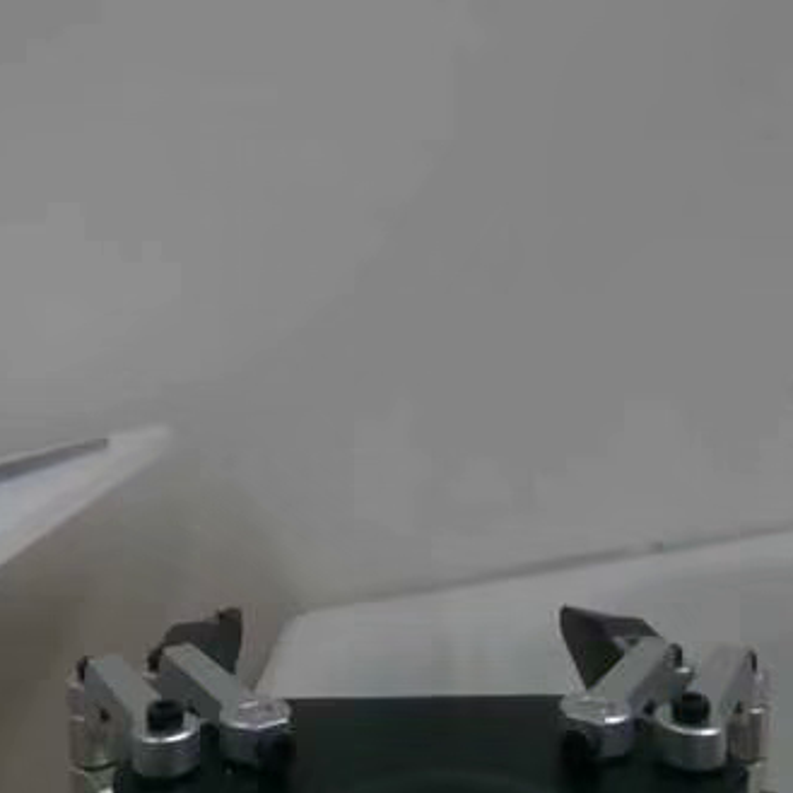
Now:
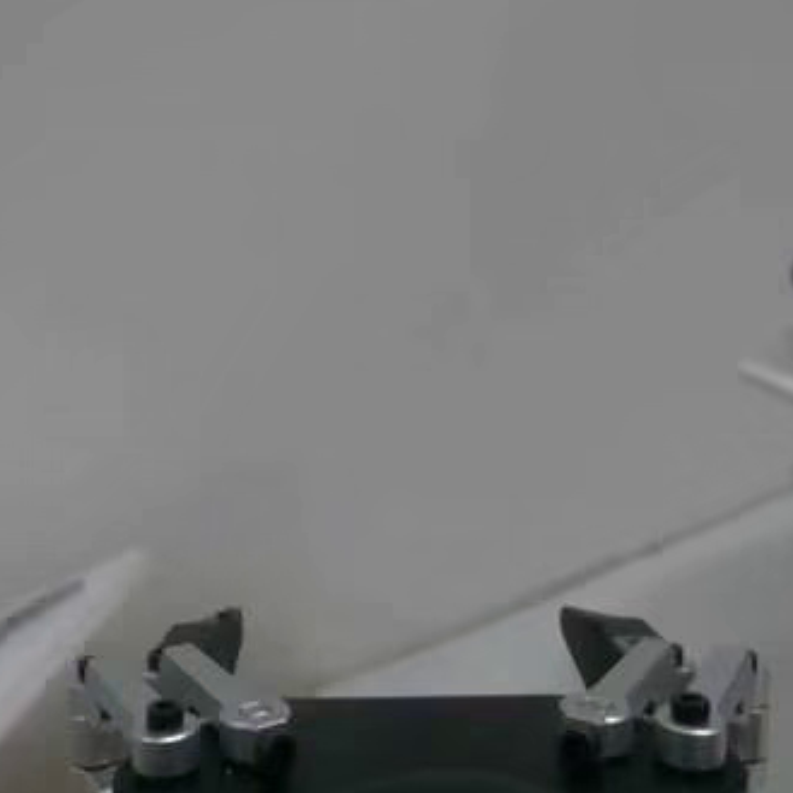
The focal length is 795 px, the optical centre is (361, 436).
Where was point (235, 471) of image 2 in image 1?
[271, 377]
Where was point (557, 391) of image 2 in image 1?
[598, 377]
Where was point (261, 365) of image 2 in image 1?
[322, 281]
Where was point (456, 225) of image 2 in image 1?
[544, 192]
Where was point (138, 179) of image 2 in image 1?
[249, 71]
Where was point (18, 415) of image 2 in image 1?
[77, 273]
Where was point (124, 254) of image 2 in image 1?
[217, 141]
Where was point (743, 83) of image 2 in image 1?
out of view
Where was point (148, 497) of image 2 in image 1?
[182, 383]
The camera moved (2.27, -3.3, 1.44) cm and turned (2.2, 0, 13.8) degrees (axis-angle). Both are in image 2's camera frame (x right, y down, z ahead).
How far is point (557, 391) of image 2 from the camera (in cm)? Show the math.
Same point in image 1: (598, 377)
Lens distortion: small
Corrected for the turn = (598, 377) rotated by (-2.2, 0, -13.8) degrees = (580, 353)
Shift in y = 353 - 391 = -38 px
Pixels from centre = 353 - 436 = -83 px
Depth = (focal length · move down - pixels from centre · move ahead) / shift = (795 · (-3.3) - (-83) · 1.44) / (-38) = (-2623.5 - (-119.52)) / (-38) = -2503.98 / (-38) = 65.9 cm
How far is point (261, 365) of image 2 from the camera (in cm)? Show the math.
Same point in image 1: (322, 281)
Lens distortion: small
Corrected for the turn = (322, 281) rotated by (-2.2, 0, -13.8) degrees = (290, 326)
Shift in y = 326 - 365 = -39 px
Pixels from centre = 326 - 436 = -110 px
Depth = (focal length · move down - pixels from centre · move ahead) / shift = (795 · (-3.3) - (-110) · 1.44) / (-39) = (-2623.5 - (-158.4)) / (-39) = -2465.1 / (-39) = 63.2 cm
